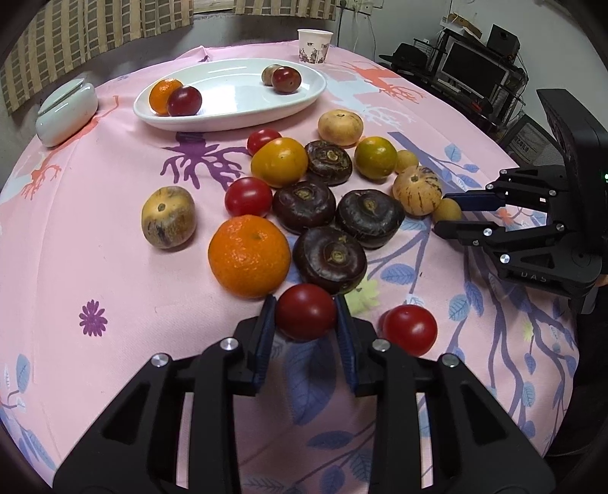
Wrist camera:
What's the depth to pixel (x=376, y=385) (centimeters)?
It's roughly 6.3 cm from the lens.
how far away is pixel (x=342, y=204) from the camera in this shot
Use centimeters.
15.1 cm, roughly.
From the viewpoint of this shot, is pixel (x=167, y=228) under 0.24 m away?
yes
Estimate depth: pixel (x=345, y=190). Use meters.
That's 0.185 m.
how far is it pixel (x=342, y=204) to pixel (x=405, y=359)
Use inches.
approx 4.2 in
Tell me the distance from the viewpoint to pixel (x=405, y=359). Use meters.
0.066 m, roughly.
